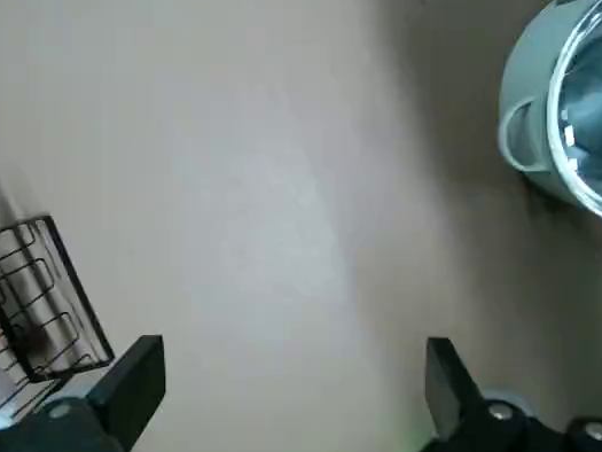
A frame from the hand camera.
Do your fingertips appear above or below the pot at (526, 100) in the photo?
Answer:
below
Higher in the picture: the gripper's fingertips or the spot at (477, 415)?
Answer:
the gripper's fingertips
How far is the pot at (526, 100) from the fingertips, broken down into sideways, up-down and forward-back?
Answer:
19.4 centimeters to the right, 10.9 centimeters up and 27.4 centimeters forward
